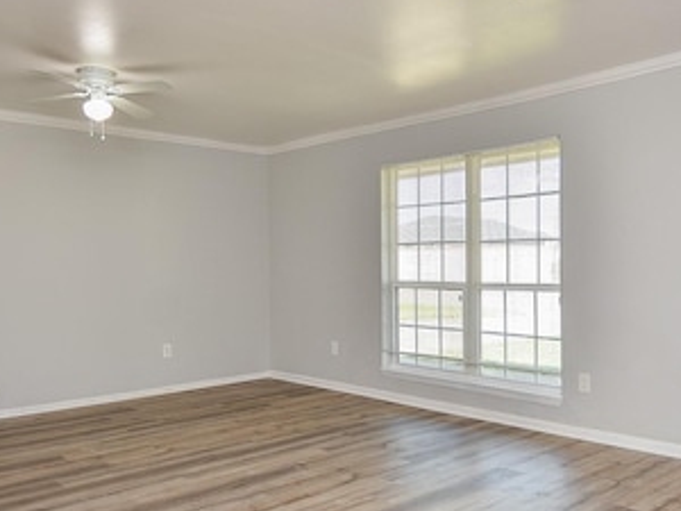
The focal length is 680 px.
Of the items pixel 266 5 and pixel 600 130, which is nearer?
pixel 266 5

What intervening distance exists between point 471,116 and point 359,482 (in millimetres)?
2982

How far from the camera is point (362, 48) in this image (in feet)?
13.0

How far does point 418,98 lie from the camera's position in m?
5.15

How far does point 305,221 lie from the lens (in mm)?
6819

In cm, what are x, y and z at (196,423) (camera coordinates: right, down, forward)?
(-107, 128, 525)

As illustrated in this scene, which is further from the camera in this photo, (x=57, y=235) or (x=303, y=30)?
(x=57, y=235)

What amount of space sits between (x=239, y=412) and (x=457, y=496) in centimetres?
259

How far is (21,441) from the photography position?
488 cm

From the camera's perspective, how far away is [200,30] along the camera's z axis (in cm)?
370

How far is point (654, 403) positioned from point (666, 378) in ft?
0.59

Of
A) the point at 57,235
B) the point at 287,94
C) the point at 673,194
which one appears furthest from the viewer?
the point at 57,235

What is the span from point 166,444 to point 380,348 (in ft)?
6.88

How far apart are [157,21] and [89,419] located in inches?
131

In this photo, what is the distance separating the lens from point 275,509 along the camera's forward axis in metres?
3.37

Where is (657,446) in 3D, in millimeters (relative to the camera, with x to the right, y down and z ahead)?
(1980, 1189, 4064)

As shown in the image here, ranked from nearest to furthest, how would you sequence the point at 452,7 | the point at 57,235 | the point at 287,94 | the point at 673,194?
1. the point at 452,7
2. the point at 673,194
3. the point at 287,94
4. the point at 57,235

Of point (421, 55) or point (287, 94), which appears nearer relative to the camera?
point (421, 55)

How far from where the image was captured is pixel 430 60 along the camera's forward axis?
13.7ft

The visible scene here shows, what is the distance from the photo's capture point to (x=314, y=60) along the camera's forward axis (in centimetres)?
418

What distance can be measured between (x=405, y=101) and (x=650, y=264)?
2183mm

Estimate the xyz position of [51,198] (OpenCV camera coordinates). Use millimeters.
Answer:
(-2372, -464, 5920)

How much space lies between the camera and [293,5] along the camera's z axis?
3.32 m
